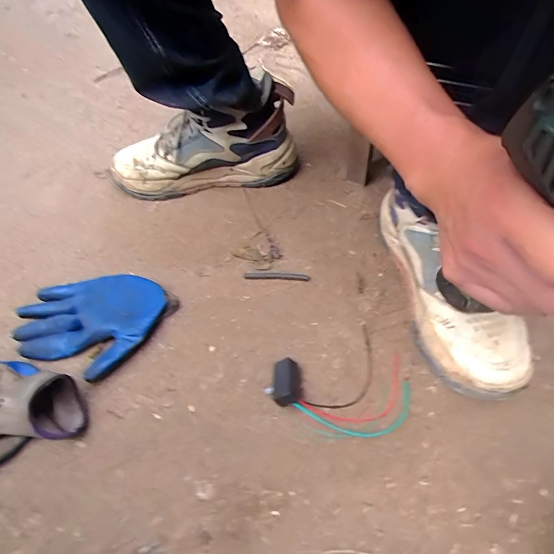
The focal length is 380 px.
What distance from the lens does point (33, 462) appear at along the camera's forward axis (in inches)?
15.16

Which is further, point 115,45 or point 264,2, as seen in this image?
point 264,2

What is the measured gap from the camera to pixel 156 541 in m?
0.341

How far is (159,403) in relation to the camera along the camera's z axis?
410 mm

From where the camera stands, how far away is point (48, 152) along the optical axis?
668mm

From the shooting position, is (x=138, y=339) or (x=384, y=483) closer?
(x=384, y=483)

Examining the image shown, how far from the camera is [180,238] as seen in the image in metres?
0.542

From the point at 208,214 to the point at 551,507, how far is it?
508mm

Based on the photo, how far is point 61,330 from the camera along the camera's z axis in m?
0.454

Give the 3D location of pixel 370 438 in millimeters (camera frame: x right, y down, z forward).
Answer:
(94, 162, 380)

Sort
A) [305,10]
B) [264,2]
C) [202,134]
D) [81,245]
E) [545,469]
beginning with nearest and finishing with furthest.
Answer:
[305,10] < [545,469] < [202,134] < [81,245] < [264,2]

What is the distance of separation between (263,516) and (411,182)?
1.039 ft

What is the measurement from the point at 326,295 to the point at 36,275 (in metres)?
0.403

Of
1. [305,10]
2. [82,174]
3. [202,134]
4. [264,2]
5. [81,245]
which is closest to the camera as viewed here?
[305,10]

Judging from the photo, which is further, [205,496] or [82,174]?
[82,174]

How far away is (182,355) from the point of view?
43.9cm

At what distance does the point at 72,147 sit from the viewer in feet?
2.387

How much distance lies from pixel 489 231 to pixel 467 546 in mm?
295

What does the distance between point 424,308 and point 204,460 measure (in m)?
0.282

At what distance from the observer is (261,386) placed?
1.370 feet

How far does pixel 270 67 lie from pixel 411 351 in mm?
699

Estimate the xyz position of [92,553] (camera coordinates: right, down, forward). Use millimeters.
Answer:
(-167, 250, 341)

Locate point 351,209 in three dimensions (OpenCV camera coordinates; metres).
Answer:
(0.108, -0.098, 0.546)
